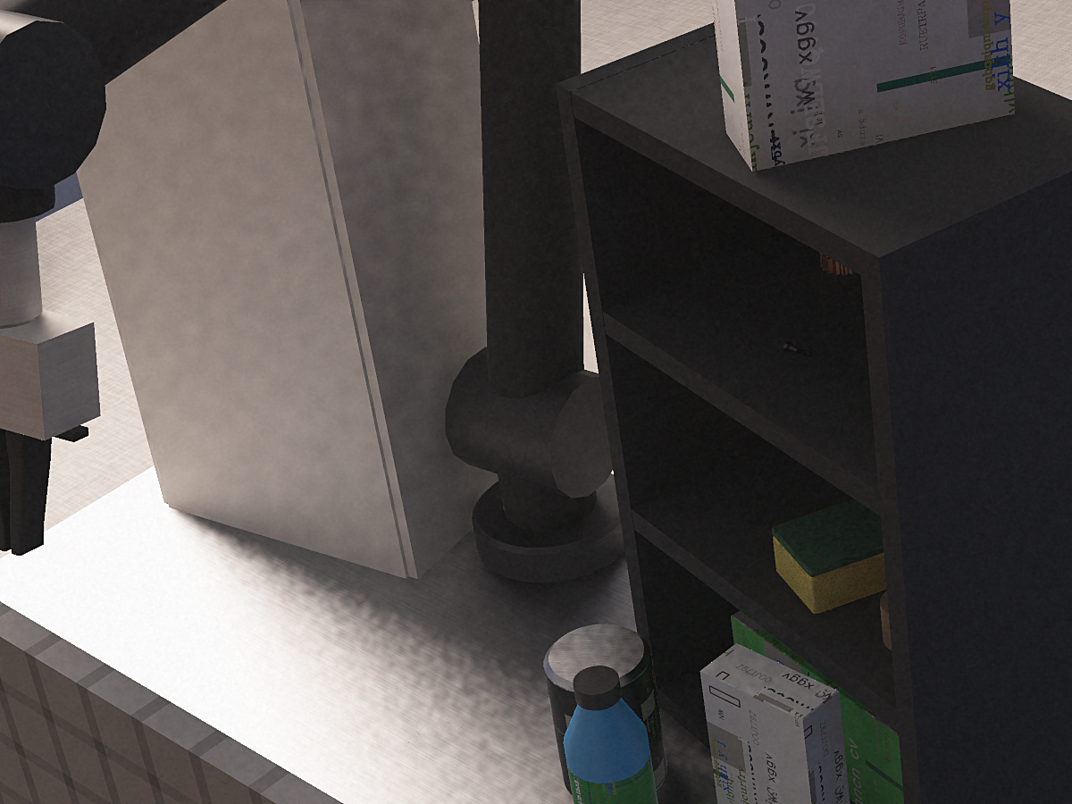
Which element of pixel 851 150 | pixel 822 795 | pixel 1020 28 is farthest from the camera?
pixel 1020 28

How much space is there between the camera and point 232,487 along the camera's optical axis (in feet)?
6.737

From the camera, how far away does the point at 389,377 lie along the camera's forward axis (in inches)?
74.50

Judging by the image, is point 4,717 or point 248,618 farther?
point 248,618

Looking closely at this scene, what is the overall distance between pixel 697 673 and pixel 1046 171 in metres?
0.569

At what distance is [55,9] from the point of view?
1438mm

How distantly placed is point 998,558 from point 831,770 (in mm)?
191

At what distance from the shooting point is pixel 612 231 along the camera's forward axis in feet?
5.253

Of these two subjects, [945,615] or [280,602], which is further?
[280,602]

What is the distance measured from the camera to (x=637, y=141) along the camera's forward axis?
58.63 inches

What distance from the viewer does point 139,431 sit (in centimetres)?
400.1

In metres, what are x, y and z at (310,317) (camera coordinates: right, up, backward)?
(-0.173, 0.065, -1.883)

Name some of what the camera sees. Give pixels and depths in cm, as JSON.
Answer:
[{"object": "sponge", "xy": [832, 556], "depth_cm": 156.3}]

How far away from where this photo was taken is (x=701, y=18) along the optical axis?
511.6 cm

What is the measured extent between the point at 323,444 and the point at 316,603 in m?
0.129

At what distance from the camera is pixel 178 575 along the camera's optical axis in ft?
6.662

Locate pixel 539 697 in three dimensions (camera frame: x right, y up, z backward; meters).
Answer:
(0.002, -0.219, -1.826)

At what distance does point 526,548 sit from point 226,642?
249mm
